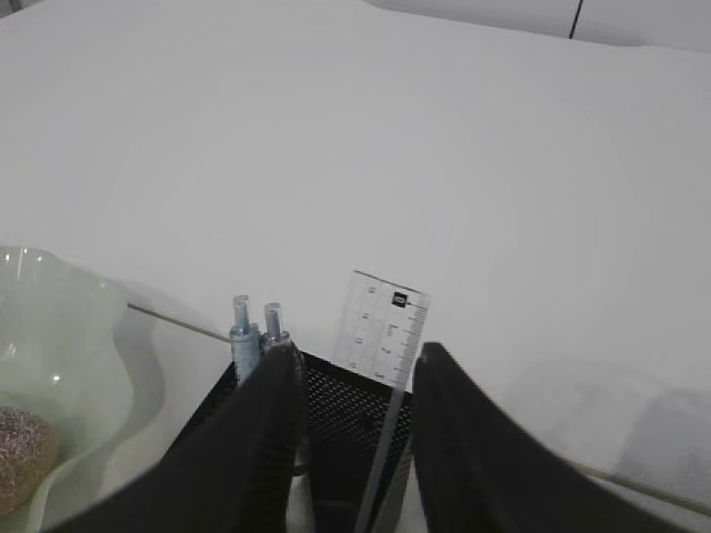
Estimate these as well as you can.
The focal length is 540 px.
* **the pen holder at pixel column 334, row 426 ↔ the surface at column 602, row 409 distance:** 0.18 m
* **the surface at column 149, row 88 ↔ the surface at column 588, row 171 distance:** 0.44 m
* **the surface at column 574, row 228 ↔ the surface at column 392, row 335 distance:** 0.28 m
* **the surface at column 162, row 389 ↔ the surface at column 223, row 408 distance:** 0.25 m
